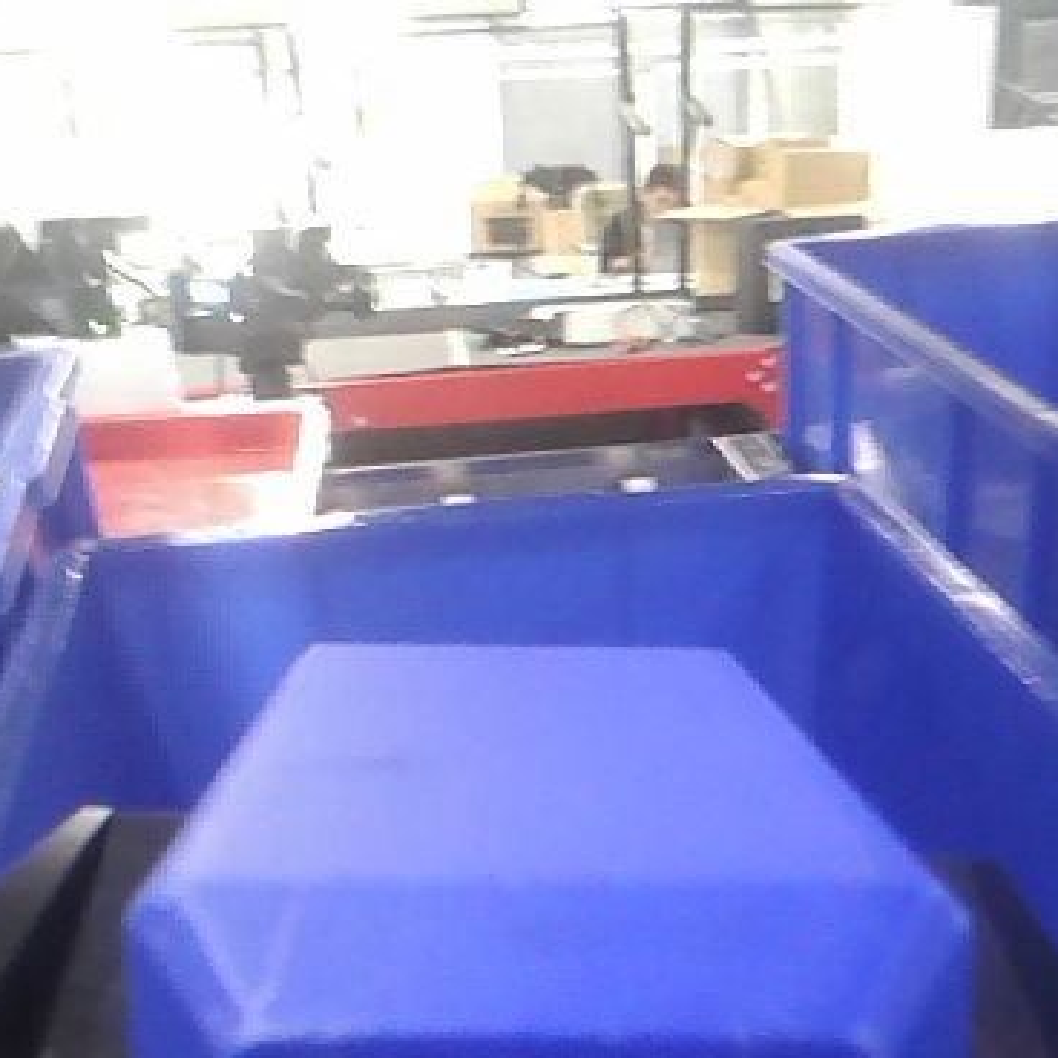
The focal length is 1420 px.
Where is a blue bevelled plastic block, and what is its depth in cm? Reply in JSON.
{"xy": [550, 1004], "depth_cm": 7.1}
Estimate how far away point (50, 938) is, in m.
0.099
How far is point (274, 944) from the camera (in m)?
0.073
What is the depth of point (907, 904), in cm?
7.9
